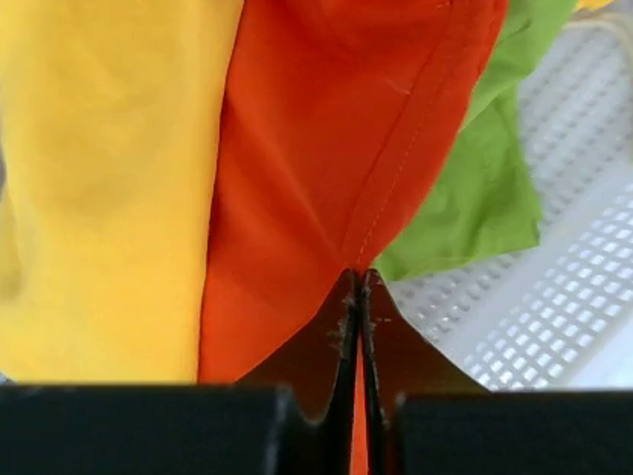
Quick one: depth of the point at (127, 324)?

24.1 cm.

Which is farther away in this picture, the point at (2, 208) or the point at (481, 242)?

The point at (481, 242).

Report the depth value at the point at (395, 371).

8.5 cm.

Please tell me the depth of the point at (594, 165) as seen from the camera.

37.1 cm.

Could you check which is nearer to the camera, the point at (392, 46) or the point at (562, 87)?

The point at (392, 46).

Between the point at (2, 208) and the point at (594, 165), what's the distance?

33.0 cm.

